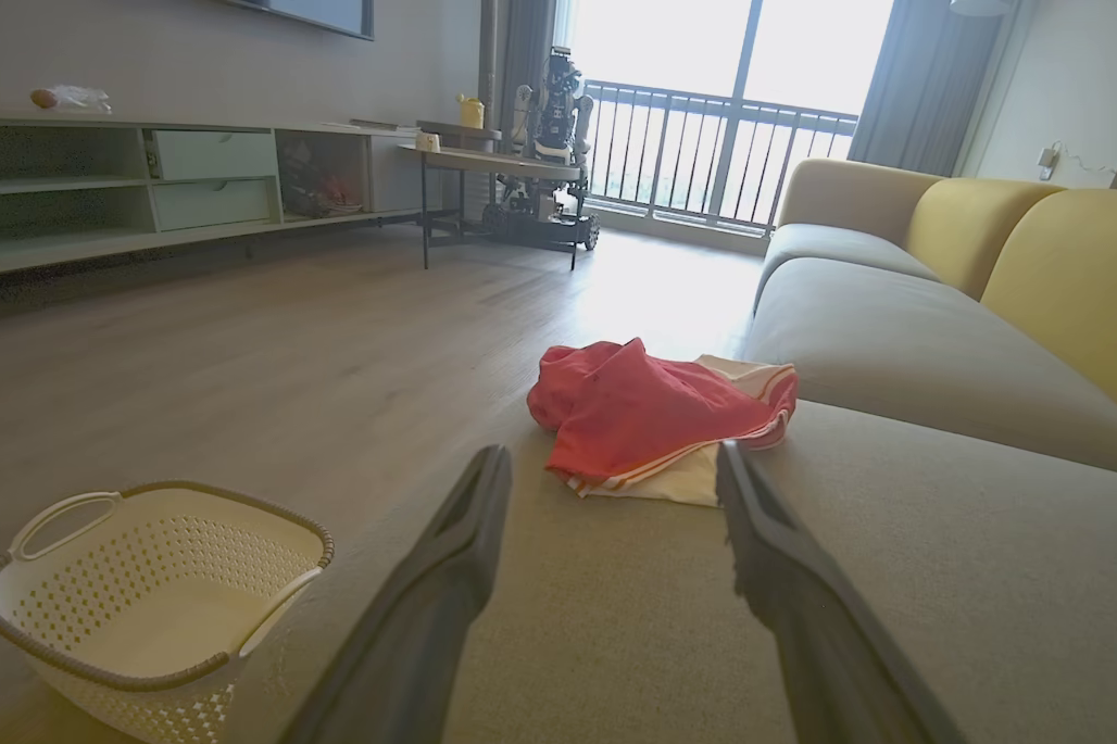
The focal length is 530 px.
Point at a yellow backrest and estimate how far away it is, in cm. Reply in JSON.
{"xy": [969, 210], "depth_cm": 169.5}
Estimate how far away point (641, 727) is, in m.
0.23
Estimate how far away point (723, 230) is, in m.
3.54
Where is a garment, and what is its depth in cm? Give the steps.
Position in the image: (640, 411)
Edges: (529, 411), (785, 430)
Apparent span = √((785 − 529)² + (430 − 411)²) = 257 px
Actual span ≈ 20.3 cm
Depth = focal length × actual span ÷ apparent span = 530 × 20.3 ÷ 257 = 41.9 cm
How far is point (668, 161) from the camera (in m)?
3.68
